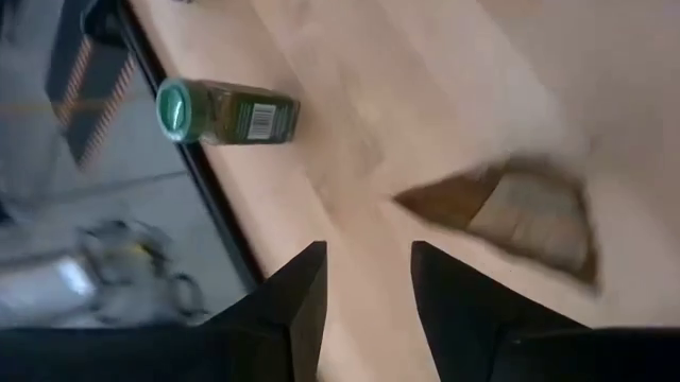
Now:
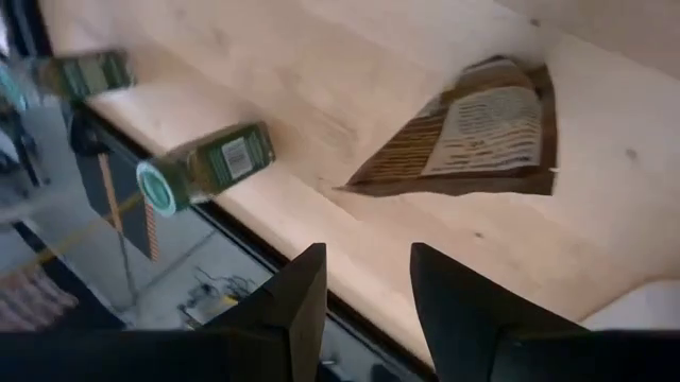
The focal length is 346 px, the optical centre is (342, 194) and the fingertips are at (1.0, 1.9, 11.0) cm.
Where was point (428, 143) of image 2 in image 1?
[476, 200]
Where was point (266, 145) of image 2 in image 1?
[290, 124]
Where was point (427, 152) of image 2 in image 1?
[472, 207]
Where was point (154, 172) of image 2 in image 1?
[184, 93]
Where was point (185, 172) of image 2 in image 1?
[211, 108]
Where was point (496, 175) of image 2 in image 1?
[537, 257]
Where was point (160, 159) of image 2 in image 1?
[194, 83]
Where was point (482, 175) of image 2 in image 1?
[524, 252]
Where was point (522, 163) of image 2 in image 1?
[563, 256]
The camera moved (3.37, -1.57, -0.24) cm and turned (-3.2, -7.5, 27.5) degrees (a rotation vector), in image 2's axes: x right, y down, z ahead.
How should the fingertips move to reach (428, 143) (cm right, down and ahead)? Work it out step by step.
Same point in image 1: (476, 200)
Lens distortion: small
Corrected for the turn = (476, 200) rotated by (3.2, 7.5, -27.5) degrees = (512, 103)
Shift in x = 512 − 428 = 84 px
Pixels from centre = 512 − 342 = 170 px
Depth = (focal length × move right − pixels from centre × move ahead) / shift = (346 × 3.37 − 170 × (-0.24)) / 84 = (1166.02 − (-40.8)) / 84 = 1206.82 / 84 = 14.4 cm
Right of the camera = (x − centre x) × depth / focal length = (428 − 342) × 14.4 / 346 = 3.6 cm
Down from the camera = (y − centre y) × depth / focal length = (143 − 194) × 14.4 / 346 = -2.1 cm
From the fingertips = (right, down, depth) − fingertips = (3.6, -2.1, 14.4) − (1.0, 1.9, 11.0) = (2.6, -4.0, 3.4) cm
Would closing now pinch that exact spot? no
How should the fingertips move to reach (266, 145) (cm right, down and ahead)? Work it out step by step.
Same point in image 1: (290, 124)
Lens distortion: small
Corrected for the turn = (290, 124) rotated by (3.2, 7.5, -27.5) degrees = (303, 127)
Shift in x = 303 − 266 = 37 px
Pixels from centre = 303 − 342 = -39 px
Depth = (focal length × move right − pixels from centre × move ahead) / shift = (346 × 3.37 − (-39) × (-0.24)) / 37 = (1166.02 − 9.36) / 37 = 1156.66 / 37 = 31.3 cm
Right of the camera = (x − centre x) × depth / focal length = (266 − 342) × 31.3 / 346 = -6.9 cm
Down from the camera = (y − centre y) × depth / focal length = (145 − 194) × 31.3 / 346 = -4.4 cm
From the fingertips = (right, down, depth) − fingertips = (-6.9, -4.4, 31.3) − (1.0, 1.9, 11.0) = (-7.9, -6.3, 20.3) cm
Would closing now pinch that exact spot? no
